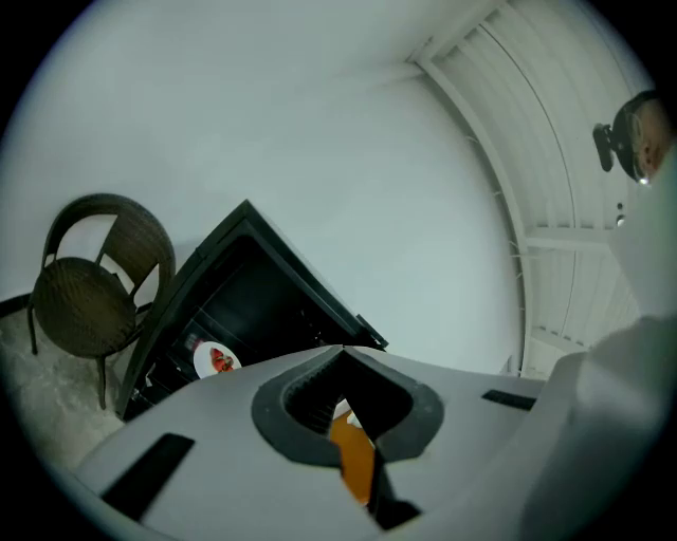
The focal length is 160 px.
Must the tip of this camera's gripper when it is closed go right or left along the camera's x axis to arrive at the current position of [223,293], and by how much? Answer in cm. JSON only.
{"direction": "left", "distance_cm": 38.9}

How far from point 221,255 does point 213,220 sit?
62.9cm

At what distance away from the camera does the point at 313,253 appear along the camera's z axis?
79.6 cm

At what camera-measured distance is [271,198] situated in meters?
0.699

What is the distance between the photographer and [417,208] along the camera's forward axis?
0.901 meters

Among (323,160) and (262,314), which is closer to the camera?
(262,314)

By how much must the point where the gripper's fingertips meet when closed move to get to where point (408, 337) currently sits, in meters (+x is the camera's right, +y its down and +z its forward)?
(0.488, 0.435, 0.932)

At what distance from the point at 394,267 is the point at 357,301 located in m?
0.296

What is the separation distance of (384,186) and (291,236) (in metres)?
0.585

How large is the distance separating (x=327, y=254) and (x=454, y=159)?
3.979ft

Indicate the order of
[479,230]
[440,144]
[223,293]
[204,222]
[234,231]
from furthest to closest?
[479,230]
[440,144]
[204,222]
[223,293]
[234,231]

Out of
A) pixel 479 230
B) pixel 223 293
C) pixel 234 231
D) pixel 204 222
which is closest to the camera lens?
pixel 234 231

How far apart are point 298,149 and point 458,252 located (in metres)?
1.245

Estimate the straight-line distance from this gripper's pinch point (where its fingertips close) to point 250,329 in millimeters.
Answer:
532

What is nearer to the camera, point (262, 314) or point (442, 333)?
point (262, 314)

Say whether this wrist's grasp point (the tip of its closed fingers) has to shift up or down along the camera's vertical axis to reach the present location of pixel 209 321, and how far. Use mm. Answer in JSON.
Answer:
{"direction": "down", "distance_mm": 129}

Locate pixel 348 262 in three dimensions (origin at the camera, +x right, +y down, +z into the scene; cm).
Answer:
(4.8, -3.8, 84.7)

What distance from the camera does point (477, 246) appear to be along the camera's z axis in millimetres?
1084

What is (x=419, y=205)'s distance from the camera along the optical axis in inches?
35.51

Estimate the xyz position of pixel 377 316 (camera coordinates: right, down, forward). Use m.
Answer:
(0.231, 0.290, 0.950)

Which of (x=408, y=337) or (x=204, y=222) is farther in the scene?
(x=408, y=337)

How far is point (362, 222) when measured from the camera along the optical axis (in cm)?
83.0

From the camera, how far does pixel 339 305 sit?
0.292 metres

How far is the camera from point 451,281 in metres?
1.053

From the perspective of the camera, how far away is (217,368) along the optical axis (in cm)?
31.6

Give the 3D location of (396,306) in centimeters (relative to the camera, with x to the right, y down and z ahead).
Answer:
(36.0, 23.8, 97.0)

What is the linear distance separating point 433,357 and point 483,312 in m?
0.711
